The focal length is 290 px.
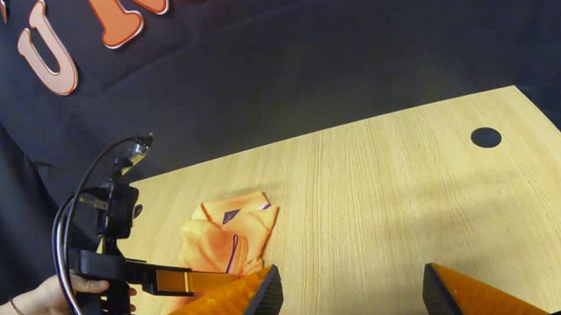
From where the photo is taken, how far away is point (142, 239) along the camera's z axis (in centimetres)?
58.2

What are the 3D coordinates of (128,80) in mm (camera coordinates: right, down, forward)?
(-328, -175, 510)

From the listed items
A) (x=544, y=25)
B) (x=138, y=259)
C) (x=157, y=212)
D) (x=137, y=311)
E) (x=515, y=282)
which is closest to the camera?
(x=515, y=282)

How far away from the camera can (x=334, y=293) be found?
1.010 ft

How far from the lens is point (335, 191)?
44.0 cm

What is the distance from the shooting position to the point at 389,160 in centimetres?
43.2

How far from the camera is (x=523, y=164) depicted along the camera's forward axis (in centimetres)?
29.1

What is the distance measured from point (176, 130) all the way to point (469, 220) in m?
0.605

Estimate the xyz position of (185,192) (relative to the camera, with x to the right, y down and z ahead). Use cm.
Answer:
(-23.0, 9.3, 64.5)

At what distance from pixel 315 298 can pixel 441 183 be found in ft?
0.823

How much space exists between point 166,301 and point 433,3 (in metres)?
0.699

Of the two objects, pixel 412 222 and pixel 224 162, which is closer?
pixel 412 222

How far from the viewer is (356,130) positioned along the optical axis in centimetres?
53.0

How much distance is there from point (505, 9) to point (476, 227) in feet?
1.275

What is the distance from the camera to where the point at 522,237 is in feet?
0.743

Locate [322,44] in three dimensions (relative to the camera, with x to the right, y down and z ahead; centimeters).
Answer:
(5.8, -20.5, 41.1)

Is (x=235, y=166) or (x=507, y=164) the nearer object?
(x=507, y=164)

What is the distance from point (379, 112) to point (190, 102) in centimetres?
38.4

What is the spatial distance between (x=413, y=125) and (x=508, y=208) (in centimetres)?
25.3

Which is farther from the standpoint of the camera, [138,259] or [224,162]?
[224,162]

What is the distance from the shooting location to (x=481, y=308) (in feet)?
0.248

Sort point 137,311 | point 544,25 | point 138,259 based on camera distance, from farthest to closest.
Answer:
point 138,259 > point 137,311 > point 544,25

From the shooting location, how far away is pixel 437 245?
28.7 cm
